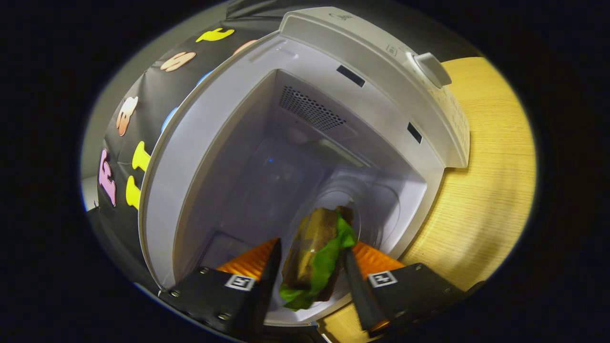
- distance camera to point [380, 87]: 9.9 cm.
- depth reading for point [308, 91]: 9.7 cm.
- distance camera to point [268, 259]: 9.3 cm.
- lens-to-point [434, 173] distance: 13.8 cm.
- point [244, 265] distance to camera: 7.9 cm.
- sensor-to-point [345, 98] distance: 9.6 cm.
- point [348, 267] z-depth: 8.2 cm.
